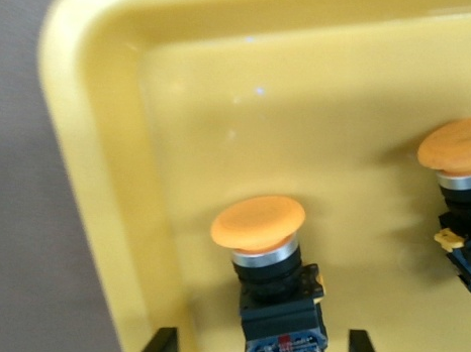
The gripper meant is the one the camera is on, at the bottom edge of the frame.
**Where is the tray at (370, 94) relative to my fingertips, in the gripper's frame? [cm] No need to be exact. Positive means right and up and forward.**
[+4, +11, +2]

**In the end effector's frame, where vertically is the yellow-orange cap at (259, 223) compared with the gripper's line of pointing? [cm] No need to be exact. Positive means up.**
+5

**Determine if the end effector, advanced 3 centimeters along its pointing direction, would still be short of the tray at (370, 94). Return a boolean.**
false

